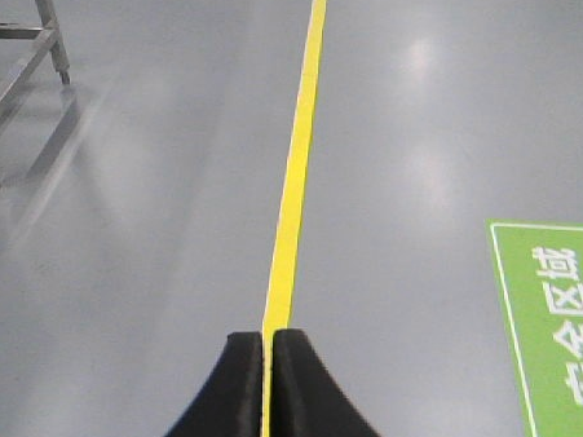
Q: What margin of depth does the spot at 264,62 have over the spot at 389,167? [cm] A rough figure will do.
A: 45 centimeters.
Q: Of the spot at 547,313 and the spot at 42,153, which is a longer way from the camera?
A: The spot at 42,153.
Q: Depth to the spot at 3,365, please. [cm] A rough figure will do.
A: 130 centimeters.
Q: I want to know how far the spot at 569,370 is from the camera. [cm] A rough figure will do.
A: 131 centimeters.
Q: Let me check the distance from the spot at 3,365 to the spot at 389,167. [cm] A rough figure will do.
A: 109 centimeters.
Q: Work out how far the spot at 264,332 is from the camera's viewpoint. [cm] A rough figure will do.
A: 137 centimeters.
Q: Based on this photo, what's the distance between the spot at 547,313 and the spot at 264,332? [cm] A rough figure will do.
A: 61 centimeters.
